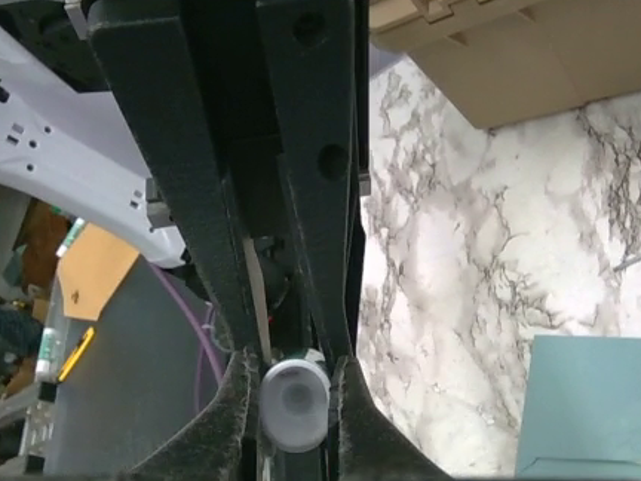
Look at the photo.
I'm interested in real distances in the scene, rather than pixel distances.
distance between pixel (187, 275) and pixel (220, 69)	43 centimetres
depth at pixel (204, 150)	15 centimetres
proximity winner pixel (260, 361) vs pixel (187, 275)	Pixel (260, 361)
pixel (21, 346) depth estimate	214 centimetres
